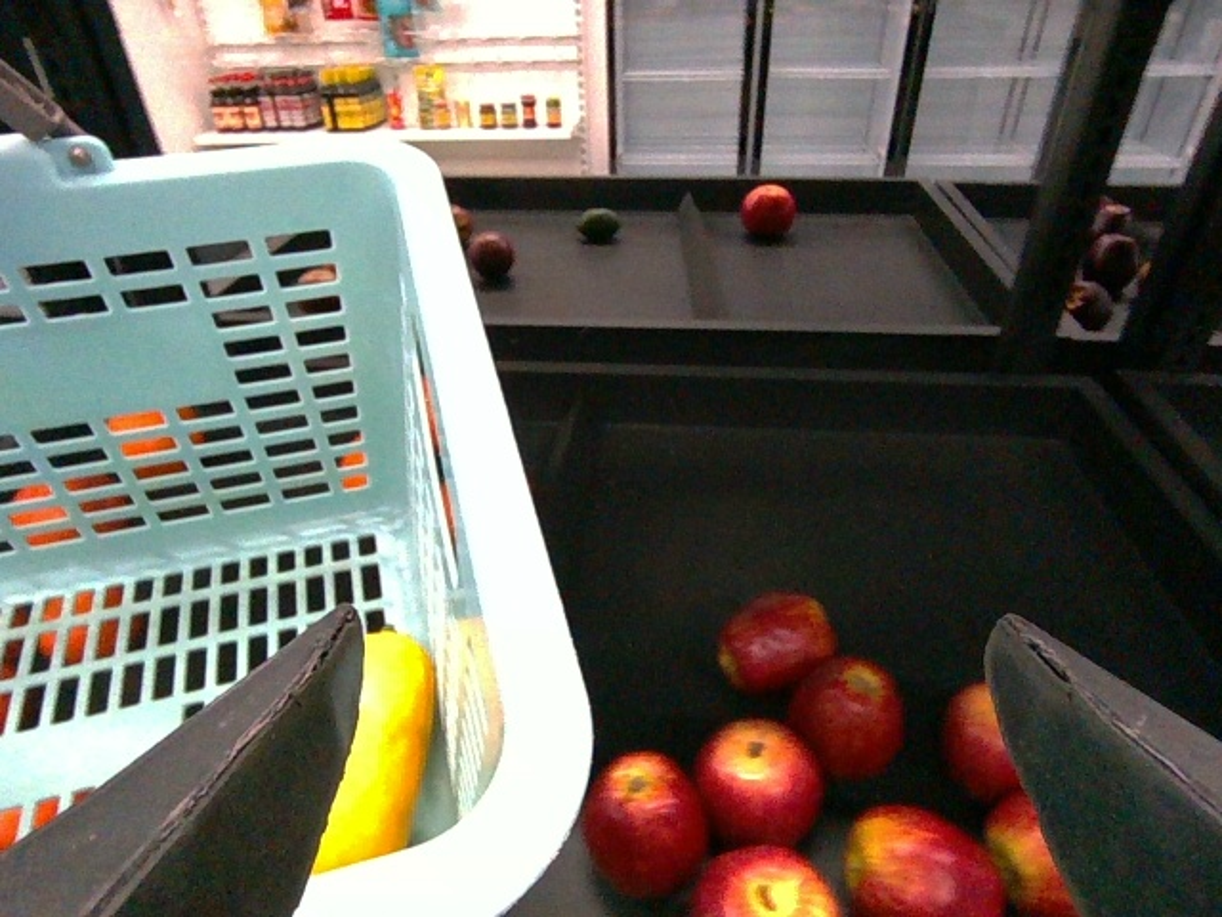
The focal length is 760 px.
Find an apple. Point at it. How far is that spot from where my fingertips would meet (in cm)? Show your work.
Where the fingertips would meet: at (671, 638), depth ≈ 10.0 cm
Apple: at (760, 780), depth ≈ 47.1 cm
Forward = object depth − fingertip depth = 47.1 − 10.0 = 37.1 cm
Right of the fingertips ≈ 8.5 cm
Down from the fingertips ≈ 17.2 cm
Straight-line distance = √(forward² + right² + down²) = √(37.1² + 8.5² + 17.2²) = 41.8 cm
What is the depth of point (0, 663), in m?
0.345
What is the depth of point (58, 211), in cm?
27.7
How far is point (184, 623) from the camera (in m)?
0.359
